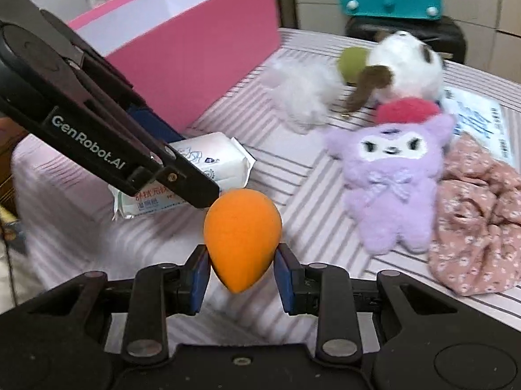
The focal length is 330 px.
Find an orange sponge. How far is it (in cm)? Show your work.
Location: (242, 224)
Edge pixels: (212, 265), (273, 204)
Size in the image = √((273 - 212)² + (265 - 204)²) = 86 px
True size ≈ 4.0 cm
Depth = focal length · true size / size in the image = 330 · 4.0 / 86 = 15.3 cm
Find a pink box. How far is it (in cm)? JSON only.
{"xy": [183, 37], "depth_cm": 26.7}
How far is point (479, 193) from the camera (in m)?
0.167
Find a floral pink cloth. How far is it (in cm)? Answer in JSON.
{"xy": [492, 224], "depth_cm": 15.8}
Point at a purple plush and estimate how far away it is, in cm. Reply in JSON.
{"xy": [393, 164], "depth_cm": 19.2}
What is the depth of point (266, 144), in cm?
27.9
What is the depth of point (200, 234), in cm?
22.4
